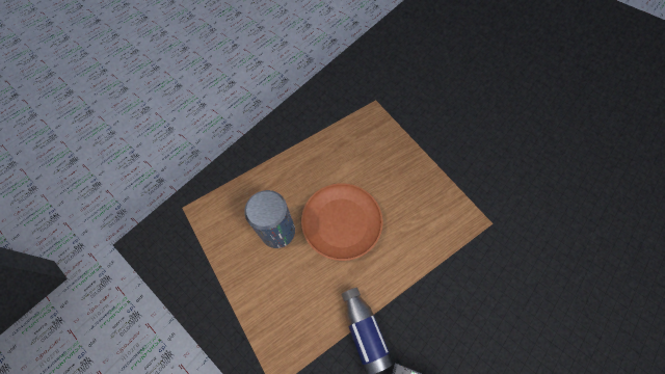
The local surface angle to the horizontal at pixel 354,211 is 0 degrees.
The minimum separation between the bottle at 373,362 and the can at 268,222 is 13 centimetres.
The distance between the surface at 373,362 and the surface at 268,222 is 26 centimetres.
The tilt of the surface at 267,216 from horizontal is 0 degrees.
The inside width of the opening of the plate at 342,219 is 15 centimetres.
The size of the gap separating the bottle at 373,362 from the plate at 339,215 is 5 centimetres.
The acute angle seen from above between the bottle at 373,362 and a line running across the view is 69 degrees.
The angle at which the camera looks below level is 65 degrees.
